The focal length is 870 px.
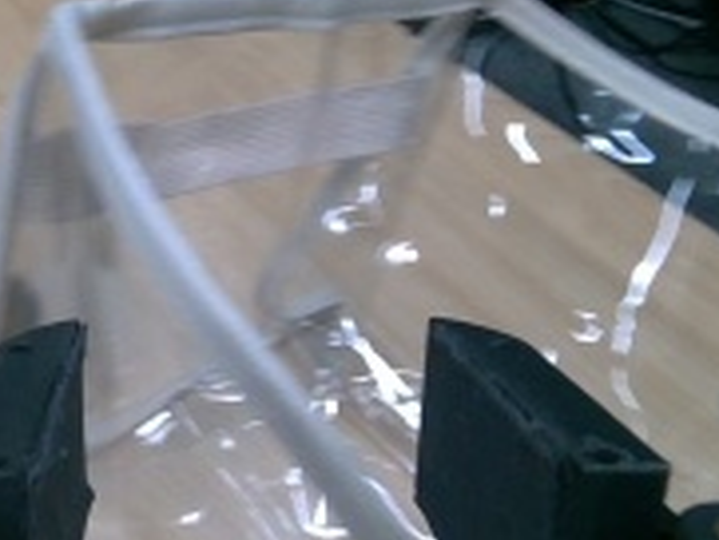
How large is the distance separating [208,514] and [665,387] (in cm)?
21.8

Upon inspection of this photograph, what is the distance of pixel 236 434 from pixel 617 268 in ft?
0.73

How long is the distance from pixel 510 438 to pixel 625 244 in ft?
1.36

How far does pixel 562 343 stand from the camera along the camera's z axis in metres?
0.42

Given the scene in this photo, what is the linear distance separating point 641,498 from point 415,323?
339 millimetres

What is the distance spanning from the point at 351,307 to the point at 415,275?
42mm

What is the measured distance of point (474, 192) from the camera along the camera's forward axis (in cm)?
48.5

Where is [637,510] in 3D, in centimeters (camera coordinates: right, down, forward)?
(2.2, 2.0, 7.6)

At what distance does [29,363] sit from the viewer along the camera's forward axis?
0.09m

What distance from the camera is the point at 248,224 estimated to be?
1.432ft

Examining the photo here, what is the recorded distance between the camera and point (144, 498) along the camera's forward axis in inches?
12.79

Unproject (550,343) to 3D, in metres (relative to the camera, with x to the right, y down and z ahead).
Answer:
(0.085, 0.035, 0.424)

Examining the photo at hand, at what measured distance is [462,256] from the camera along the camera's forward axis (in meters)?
0.45

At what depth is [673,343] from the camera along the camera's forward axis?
44.0 centimetres

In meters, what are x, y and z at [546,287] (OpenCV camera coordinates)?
(0.088, 0.010, 0.448)

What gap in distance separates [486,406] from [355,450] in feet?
0.91

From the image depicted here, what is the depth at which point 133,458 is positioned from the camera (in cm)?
33.5

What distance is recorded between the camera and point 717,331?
17.75 inches
